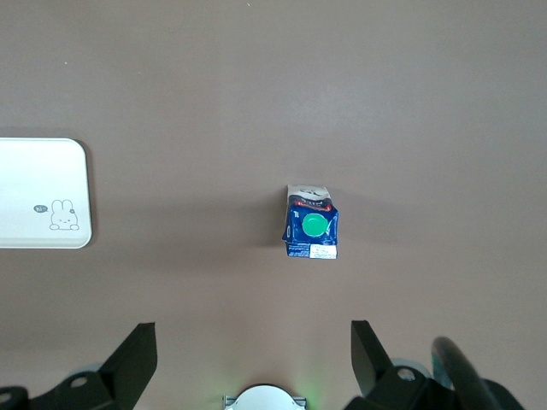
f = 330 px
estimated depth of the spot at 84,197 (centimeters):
66
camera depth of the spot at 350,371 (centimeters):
73
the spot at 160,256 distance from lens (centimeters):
69
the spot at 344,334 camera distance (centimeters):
72
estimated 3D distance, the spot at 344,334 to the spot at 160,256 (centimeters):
43
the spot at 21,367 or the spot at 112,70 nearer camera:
spot at 112,70
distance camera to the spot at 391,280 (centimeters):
70
